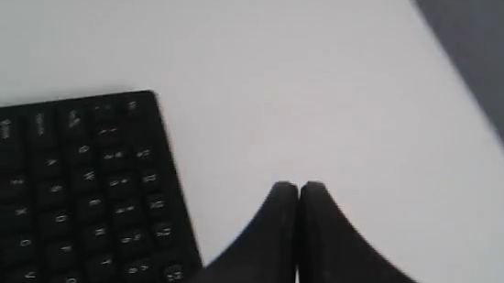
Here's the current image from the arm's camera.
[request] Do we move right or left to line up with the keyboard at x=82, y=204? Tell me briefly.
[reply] Measured against the claw, the keyboard at x=82, y=204 lies left.
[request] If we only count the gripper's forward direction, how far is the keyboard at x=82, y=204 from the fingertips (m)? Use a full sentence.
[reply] The remaining forward travel before the fingers are even with the keyboard at x=82, y=204 is 0.145 metres.
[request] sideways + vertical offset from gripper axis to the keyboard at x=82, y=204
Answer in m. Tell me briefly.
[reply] You'd move 0.130 metres left and 0.079 metres down.
